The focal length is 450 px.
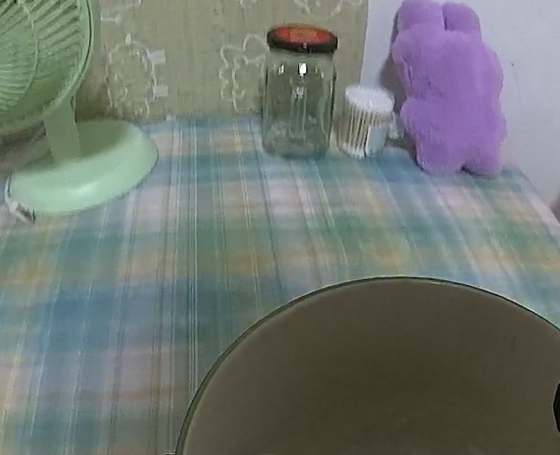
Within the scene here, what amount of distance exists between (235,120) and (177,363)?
1.166ft

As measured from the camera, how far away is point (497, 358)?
129 millimetres

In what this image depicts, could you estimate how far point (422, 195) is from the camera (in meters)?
0.48

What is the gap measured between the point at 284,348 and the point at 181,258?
0.28m

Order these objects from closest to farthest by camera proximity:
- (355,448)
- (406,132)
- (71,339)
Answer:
(355,448), (71,339), (406,132)

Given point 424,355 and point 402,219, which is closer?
point 424,355

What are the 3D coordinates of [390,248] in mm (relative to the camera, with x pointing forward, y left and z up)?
(410, -101, -16)

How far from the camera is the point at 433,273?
39.1 centimetres

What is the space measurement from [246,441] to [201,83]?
51.3 cm

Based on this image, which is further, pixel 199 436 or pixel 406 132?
pixel 406 132

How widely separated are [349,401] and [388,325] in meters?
0.03

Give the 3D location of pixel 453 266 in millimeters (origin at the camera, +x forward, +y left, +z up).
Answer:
(402, -162, -28)

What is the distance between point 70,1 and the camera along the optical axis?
0.890 ft

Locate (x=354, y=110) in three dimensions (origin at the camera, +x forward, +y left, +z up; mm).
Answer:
(485, -83, 131)

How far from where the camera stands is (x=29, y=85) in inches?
11.84

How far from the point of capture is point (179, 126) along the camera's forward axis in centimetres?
55.5

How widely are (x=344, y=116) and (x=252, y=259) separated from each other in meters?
0.22

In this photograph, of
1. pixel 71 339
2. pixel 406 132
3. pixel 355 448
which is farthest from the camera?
pixel 406 132

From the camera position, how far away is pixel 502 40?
0.54 meters

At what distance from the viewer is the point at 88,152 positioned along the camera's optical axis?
0.47 m

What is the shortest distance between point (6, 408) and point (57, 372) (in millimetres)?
48

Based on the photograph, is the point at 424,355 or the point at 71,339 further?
the point at 71,339

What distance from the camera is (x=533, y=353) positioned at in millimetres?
123
